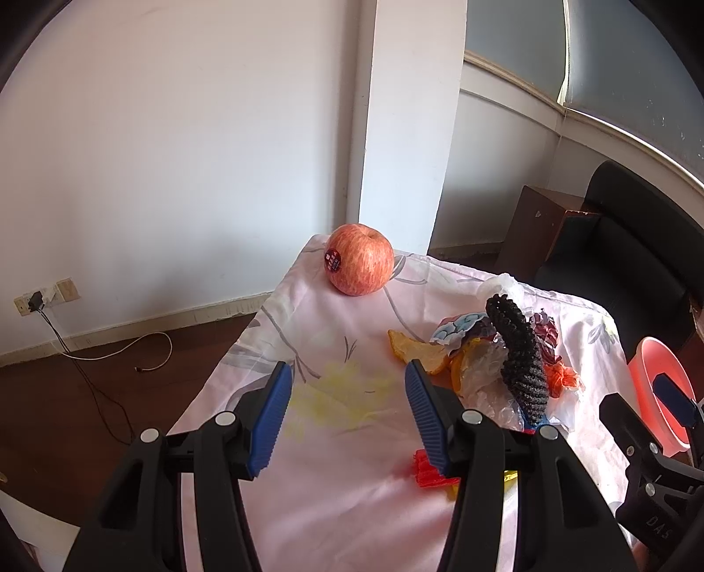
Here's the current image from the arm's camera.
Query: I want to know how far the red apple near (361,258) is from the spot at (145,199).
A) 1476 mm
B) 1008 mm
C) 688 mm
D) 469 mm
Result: C
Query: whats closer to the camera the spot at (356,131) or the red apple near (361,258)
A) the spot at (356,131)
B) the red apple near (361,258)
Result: B
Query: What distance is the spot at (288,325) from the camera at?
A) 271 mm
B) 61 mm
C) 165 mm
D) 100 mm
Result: A
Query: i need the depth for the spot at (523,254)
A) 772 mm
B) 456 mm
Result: A
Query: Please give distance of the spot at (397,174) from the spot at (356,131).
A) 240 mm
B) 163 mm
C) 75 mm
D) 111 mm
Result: B
